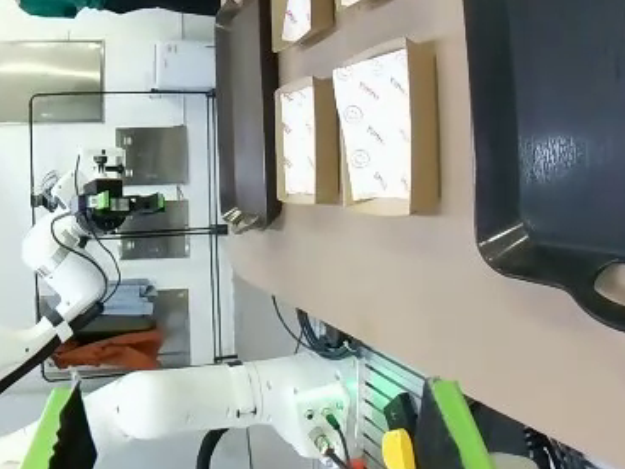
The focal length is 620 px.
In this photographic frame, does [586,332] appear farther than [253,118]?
No

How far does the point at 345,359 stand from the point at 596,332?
682 mm

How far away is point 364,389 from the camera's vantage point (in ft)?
3.099

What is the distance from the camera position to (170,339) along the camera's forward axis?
4.122 meters

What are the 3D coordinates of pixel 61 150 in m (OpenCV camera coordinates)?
(-1.667, -0.564, 3.860)

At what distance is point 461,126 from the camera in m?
0.459

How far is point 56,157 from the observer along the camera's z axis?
3852 millimetres

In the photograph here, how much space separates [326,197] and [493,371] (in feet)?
1.014

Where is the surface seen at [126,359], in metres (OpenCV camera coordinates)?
(-1.202, 0.822, 3.840)

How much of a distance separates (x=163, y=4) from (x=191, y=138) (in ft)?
4.673

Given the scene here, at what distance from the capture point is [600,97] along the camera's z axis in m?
0.321

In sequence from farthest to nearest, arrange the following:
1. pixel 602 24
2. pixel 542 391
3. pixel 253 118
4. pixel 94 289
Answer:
pixel 94 289
pixel 253 118
pixel 542 391
pixel 602 24

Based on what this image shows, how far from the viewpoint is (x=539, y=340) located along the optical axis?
38.3 cm

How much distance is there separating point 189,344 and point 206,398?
332.8cm

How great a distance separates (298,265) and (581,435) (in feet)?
1.686

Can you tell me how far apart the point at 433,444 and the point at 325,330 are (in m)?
0.895

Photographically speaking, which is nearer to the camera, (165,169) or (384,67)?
(384,67)

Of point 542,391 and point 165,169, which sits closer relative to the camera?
point 542,391

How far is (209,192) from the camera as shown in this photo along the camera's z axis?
419.1cm

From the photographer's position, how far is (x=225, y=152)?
1.132 metres

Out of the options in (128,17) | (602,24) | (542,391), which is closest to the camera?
(602,24)

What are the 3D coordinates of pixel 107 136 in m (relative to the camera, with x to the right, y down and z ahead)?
(-1.371, -0.661, 3.959)

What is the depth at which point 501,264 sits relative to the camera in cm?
38.2
